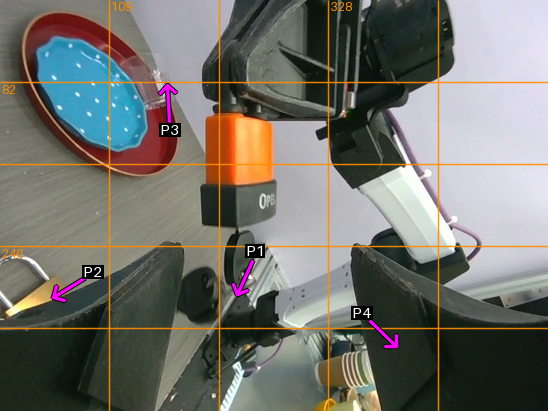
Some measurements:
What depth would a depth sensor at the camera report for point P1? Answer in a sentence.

Looking through the camera, point P1 is about 29.6 inches away.

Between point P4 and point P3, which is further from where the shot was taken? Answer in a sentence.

Checking point P3 against point P4, the farther from the camera turns out to be point P3.

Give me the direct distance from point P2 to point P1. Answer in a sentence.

The distance of point P2 from point P1 is about 16.0 inches.

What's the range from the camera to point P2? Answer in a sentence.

From the lens, point P2 is about 15.7 inches away.

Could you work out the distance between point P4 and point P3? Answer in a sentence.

From point P4 to point P3 it is 26.8 inches.

